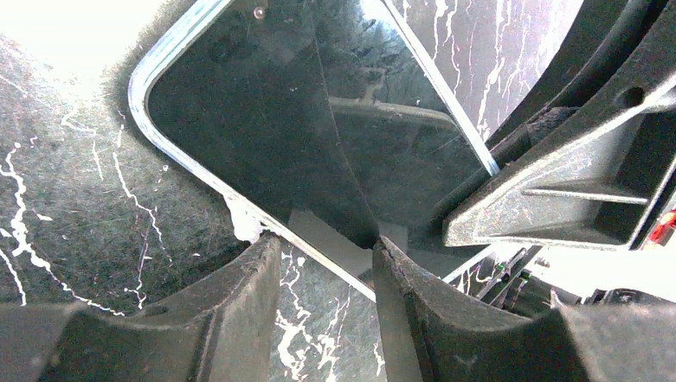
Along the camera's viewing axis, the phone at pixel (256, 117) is 0.111 m out.
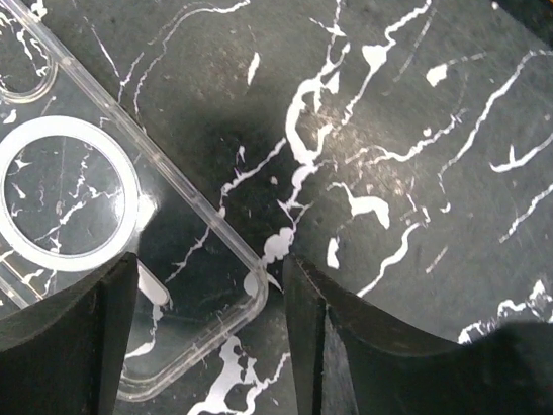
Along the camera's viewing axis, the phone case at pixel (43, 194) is 0.149 m out.
